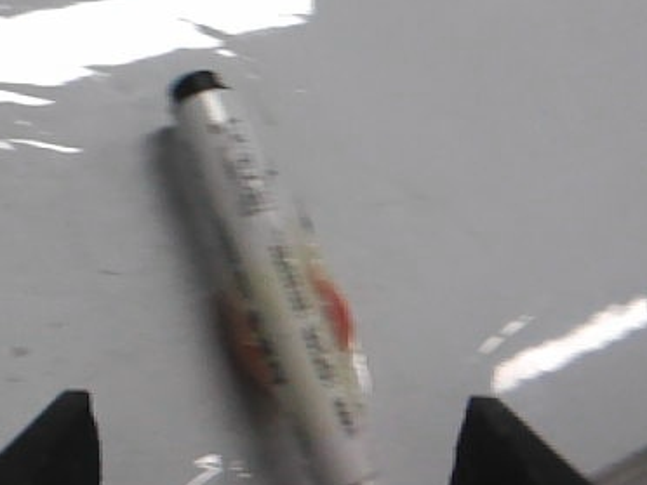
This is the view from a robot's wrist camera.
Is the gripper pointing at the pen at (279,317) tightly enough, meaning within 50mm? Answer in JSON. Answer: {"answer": true}
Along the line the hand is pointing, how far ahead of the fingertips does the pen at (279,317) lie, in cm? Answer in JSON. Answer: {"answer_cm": 8.5}
